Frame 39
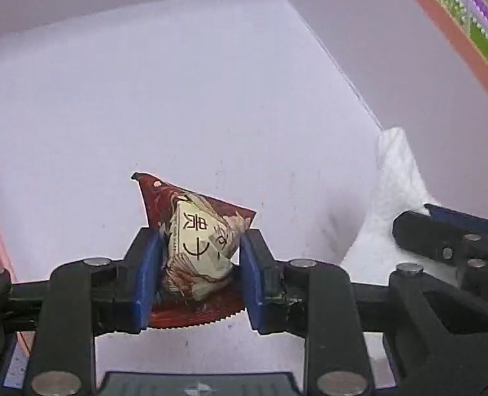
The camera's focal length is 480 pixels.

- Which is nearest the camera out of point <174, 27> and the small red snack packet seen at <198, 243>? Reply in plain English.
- Point <174, 27> and the small red snack packet seen at <198, 243> differ in depth, and the closer of them is the small red snack packet seen at <198, 243>.
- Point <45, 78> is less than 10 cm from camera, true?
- no
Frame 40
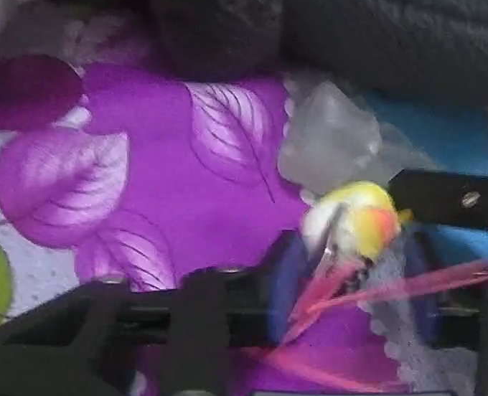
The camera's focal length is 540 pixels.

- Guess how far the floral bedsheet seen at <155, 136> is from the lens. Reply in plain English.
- Looking through the camera, the floral bedsheet seen at <155, 136> is about 16.9 cm away.
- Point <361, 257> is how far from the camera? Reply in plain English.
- From the lens, point <361, 257> is about 14.5 cm away.
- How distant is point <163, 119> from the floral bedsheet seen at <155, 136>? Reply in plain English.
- Between the floral bedsheet seen at <155, 136> and point <163, 119>, the distance is 0.7 cm.
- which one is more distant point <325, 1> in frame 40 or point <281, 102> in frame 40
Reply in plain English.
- Between point <325, 1> in frame 40 and point <281, 102> in frame 40, the object deeper in the scene is point <281, 102> in frame 40.
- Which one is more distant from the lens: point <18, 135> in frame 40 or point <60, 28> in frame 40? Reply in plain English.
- In terms of distance to the camera, between point <18, 135> in frame 40 and point <60, 28> in frame 40 the larger belongs to point <60, 28> in frame 40.
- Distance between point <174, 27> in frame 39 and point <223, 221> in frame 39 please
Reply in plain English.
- Point <174, 27> in frame 39 and point <223, 221> in frame 39 are 24.0 cm apart.
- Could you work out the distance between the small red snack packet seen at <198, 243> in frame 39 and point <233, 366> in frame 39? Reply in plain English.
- A straight line from the small red snack packet seen at <198, 243> in frame 39 to point <233, 366> in frame 39 would be 14.8 cm long.
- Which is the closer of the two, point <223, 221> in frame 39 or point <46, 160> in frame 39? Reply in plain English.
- Of the two, point <223, 221> in frame 39 and point <46, 160> in frame 39, the one nearest the camera is point <223, 221> in frame 39.
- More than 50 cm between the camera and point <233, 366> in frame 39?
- no
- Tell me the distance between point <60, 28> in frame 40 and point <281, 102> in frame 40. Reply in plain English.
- Taking depth into account, point <60, 28> in frame 40 and point <281, 102> in frame 40 are 8.4 cm apart.
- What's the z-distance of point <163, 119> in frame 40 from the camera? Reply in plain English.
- In camera coordinates, point <163, 119> in frame 40 has a depth of 17.3 cm.
